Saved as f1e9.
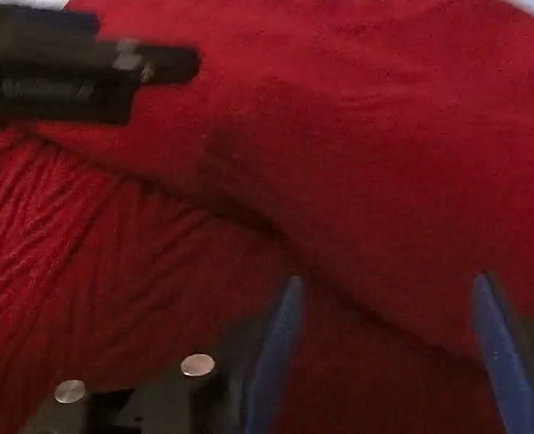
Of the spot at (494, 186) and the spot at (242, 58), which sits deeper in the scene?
spot at (242, 58)
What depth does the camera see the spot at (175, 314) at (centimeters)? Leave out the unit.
17.6
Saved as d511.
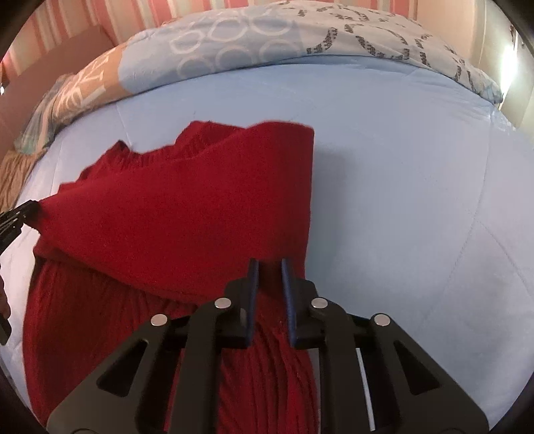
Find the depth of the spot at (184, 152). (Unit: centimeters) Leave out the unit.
21.3
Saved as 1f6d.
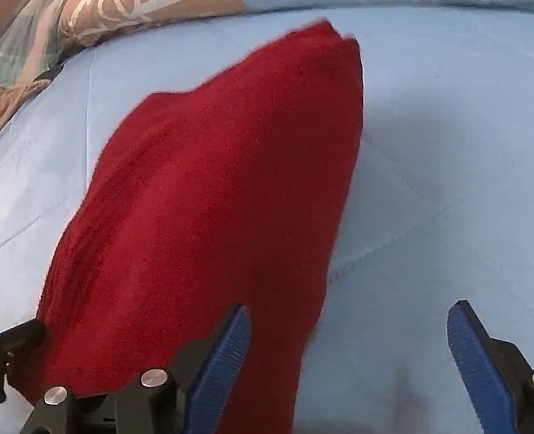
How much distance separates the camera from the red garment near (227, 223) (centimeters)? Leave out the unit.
15.8
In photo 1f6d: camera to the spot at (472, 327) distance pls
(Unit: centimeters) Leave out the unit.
8.6
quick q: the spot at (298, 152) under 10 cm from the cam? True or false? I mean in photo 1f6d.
False
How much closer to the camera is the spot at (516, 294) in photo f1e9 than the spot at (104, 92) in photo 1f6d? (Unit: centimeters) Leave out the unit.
39.1
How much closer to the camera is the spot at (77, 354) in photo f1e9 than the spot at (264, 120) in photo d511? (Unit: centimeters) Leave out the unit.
7.2
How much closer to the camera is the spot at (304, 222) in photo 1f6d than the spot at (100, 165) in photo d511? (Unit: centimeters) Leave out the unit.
6.8
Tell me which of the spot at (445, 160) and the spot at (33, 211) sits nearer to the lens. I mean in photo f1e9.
spot at (445, 160)
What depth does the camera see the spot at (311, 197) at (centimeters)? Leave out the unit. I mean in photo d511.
17.8
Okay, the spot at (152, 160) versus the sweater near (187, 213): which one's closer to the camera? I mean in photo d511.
sweater near (187, 213)
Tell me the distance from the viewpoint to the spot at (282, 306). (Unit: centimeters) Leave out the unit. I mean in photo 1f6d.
15.4
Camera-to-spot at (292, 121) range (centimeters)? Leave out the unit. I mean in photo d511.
24.0
